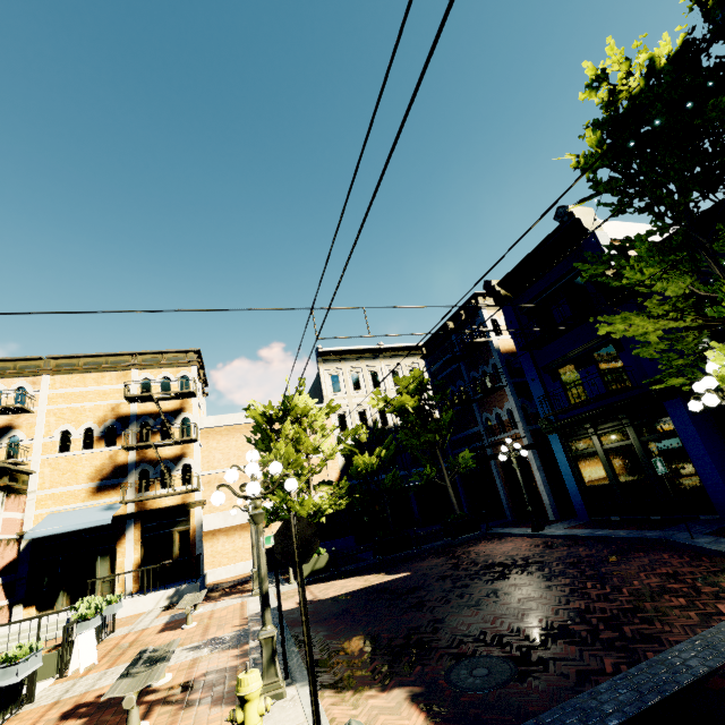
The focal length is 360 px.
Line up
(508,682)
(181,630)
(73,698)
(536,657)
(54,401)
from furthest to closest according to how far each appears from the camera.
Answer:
(54,401) > (181,630) > (73,698) > (536,657) > (508,682)

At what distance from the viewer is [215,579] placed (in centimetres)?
1920

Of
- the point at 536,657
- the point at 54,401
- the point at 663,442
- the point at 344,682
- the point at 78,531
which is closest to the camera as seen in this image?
the point at 536,657

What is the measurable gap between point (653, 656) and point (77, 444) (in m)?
22.5

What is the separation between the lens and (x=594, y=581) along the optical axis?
7930 mm

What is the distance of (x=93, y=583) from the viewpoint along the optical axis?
17234 mm

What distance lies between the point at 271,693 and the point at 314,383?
2847 centimetres

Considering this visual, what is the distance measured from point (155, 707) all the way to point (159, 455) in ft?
44.8

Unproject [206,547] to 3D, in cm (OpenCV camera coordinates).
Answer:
(-863, 1027, 2009)

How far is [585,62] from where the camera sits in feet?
28.3

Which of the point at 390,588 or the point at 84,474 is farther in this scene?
the point at 84,474

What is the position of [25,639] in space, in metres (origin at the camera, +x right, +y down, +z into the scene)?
(-12.00, 9.86, 12.91)

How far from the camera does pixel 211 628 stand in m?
10.1

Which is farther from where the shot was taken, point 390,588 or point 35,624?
point 35,624

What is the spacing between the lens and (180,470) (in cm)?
1898

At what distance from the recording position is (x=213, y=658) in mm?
7672

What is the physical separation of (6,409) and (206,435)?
9.20 metres

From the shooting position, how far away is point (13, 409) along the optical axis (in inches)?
680

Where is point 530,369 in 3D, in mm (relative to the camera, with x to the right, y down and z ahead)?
(7788, 341, 16781)

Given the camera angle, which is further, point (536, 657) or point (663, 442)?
point (663, 442)

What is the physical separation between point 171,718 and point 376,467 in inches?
467

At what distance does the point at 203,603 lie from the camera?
45.5 ft

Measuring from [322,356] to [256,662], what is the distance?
70.9 feet
